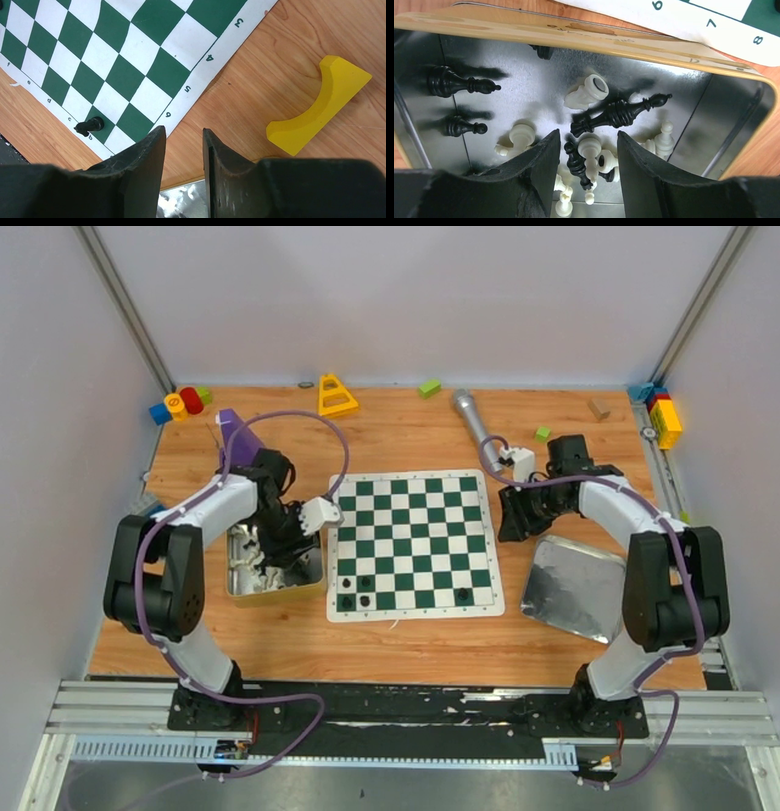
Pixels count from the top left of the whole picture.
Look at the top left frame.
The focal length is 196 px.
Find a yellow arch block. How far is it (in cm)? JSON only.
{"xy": [318, 106], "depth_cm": 14.8}
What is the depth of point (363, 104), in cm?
15.0
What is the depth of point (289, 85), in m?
0.162
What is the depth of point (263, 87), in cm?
16.9
